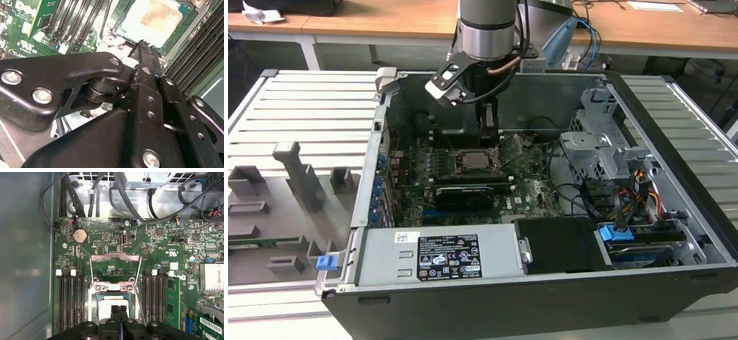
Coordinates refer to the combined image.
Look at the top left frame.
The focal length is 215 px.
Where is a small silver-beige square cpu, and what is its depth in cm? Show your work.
Pixel: (152, 15)
Opposite edges: (131, 7), (173, 32)
Size in the image = √((173 - 131)² + (32 - 7)²) = 49 px
Actual size ≈ 4.3 cm
Distance = focal length × actual size / size in the image = 215 × 4.3 / 49 = 18.9 cm
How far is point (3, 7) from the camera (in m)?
0.193
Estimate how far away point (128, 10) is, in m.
0.184
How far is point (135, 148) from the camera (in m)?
0.063
